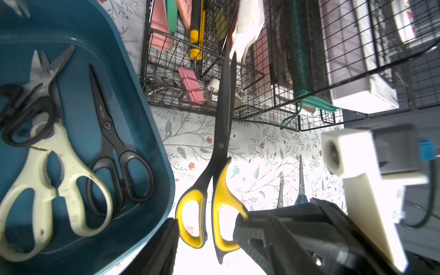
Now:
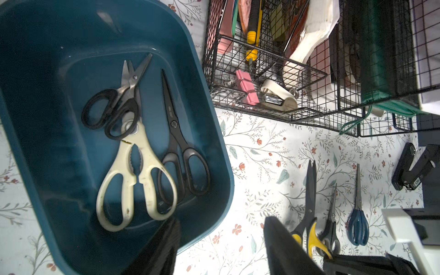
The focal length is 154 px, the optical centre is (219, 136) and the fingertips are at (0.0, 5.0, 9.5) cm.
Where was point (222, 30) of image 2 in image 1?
[157, 25]
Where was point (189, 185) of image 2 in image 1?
[129, 191]
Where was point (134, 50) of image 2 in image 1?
[49, 39]
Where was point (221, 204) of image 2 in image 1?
[163, 207]
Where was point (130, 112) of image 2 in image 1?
[44, 113]
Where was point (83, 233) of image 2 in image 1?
out of view
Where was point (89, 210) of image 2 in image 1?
out of view
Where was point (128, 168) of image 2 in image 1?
[42, 180]
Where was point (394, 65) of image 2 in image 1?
[310, 66]
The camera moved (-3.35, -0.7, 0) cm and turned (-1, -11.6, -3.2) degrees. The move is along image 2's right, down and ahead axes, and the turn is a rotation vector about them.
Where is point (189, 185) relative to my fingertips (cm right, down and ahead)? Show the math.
Same point in image 1: (129, 191)
Lens distortion: small
Corrected for the turn = (129, 191) rotated by (1, 11.6, 3.2) degrees = (165, 179)
Shift in x = 165 - 189 = -24 px
Pixels from centre = 165 - 219 = -54 px
Depth = (focal length * move right - pixels from centre * move ahead) / shift = (154 * (-3.35) - (-54) * 0) / (-24) = (-515.9 - 0) / (-24) = -515.9 / (-24) = 21.5 cm
Right of the camera ~ -4.2 cm
Down from the camera ~ 6.3 cm
Offset = (right, down, depth) - fingertips = (-4.2, 6.3, 21.5) - (0.0, 5.0, 9.5) = (-4.2, 1.3, 12.0) cm
Is that point where the fingertips would close? no
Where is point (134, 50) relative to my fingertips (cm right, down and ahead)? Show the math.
Same point in image 1: (49, 39)
Lens distortion: small
Corrected for the turn = (49, 39) rotated by (1, 11.6, 3.2) degrees = (109, 45)
Shift in x = 109 - 134 = -25 px
Pixels from centre = 109 - 219 = -110 px
Depth = (focal length * move right - pixels from centre * move ahead) / shift = (154 * (-3.35) - (-110) * 0) / (-25) = (-515.9 - 0) / (-25) = -515.9 / (-25) = 20.6 cm
Right of the camera ~ -11.4 cm
Down from the camera ~ -10.9 cm
Offset = (right, down, depth) - fingertips = (-11.4, -10.9, 20.6) - (0.0, 5.0, 9.5) = (-11.4, -15.9, 11.1) cm
Is that point where the fingertips would close? no
